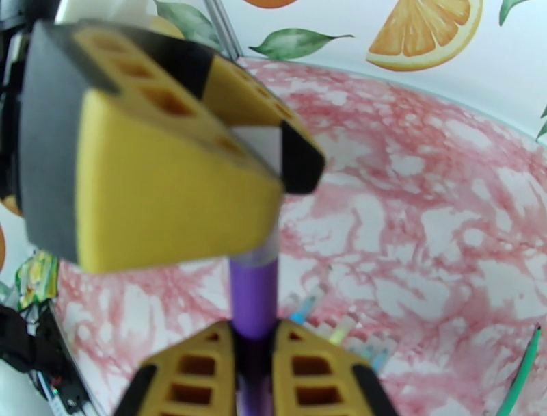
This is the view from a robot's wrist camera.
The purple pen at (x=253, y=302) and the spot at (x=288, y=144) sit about 5.4cm from each other.
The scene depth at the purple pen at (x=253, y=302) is 7.5cm.
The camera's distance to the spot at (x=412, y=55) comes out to 39.3cm.
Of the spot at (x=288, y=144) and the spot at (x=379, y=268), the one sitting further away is the spot at (x=379, y=268).
